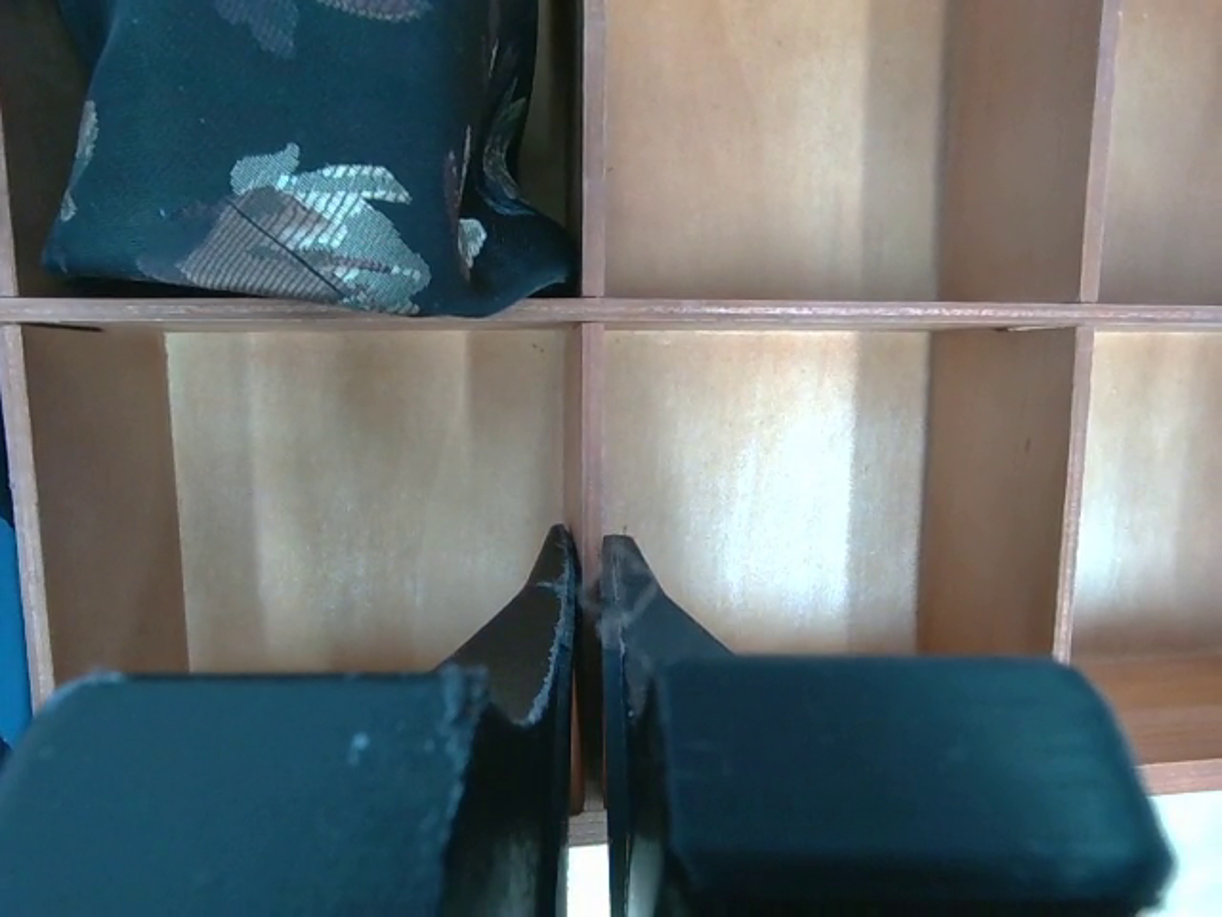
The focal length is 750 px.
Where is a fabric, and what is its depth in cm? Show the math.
Pixel: (316, 151)
Endpoints: (77, 158), (516, 158)
Size in pixels = 516 - 77 = 439 px
True size ≈ 6.3 cm
Depth = focal length × true size / size in pixels = 750 × 6.3 / 439 = 10.8 cm
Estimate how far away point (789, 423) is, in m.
0.168
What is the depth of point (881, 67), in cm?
16.1
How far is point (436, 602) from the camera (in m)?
0.164
